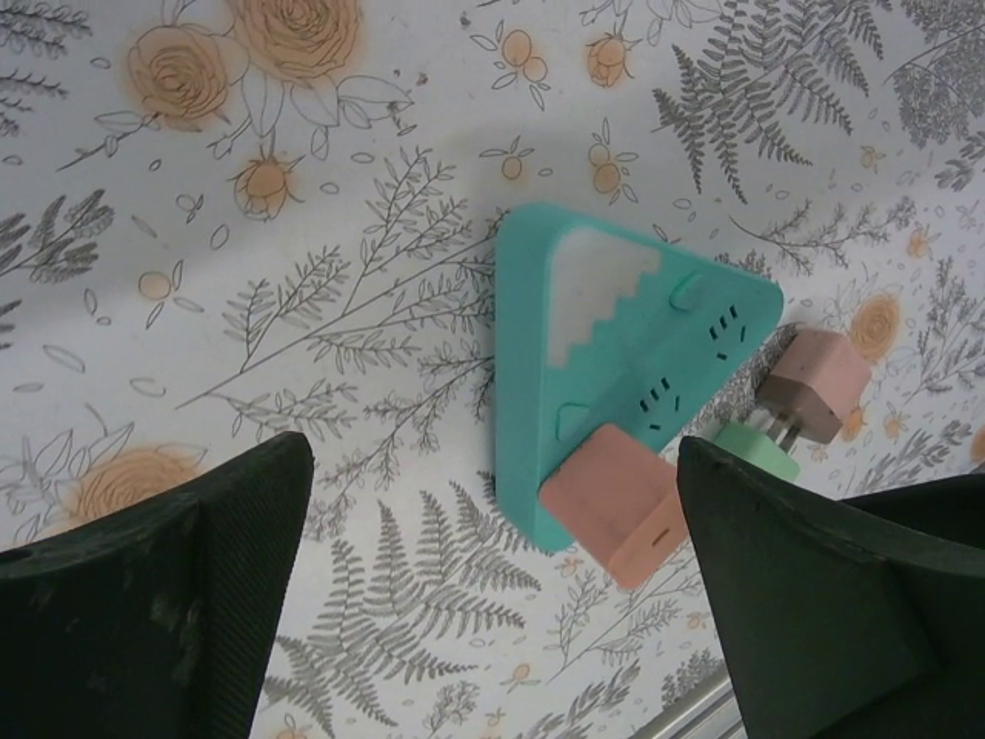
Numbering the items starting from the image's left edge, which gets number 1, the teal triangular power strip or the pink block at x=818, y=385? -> The teal triangular power strip
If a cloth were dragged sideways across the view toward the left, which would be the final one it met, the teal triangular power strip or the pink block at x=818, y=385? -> The teal triangular power strip
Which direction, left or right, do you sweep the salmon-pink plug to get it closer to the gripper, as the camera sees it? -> Left
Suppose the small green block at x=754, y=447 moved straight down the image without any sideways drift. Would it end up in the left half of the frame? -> No
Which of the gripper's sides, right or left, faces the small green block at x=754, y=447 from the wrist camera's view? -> Right
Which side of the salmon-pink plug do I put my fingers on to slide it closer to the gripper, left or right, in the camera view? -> Right
